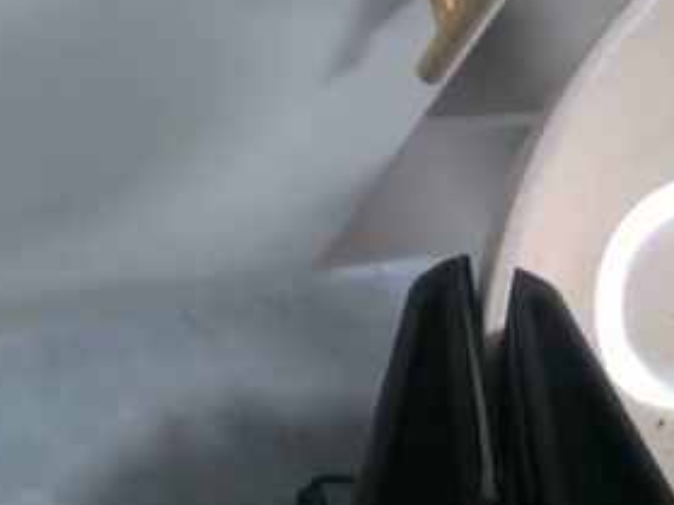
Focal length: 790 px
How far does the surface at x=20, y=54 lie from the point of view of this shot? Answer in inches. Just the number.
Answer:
11.8
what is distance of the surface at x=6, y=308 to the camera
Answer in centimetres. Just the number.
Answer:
60.2
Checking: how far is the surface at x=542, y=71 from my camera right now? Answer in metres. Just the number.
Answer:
0.479
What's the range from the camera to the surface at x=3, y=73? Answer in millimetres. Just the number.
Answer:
310
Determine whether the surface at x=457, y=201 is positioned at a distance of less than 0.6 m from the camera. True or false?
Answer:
false
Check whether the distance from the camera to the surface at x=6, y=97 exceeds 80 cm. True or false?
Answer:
false
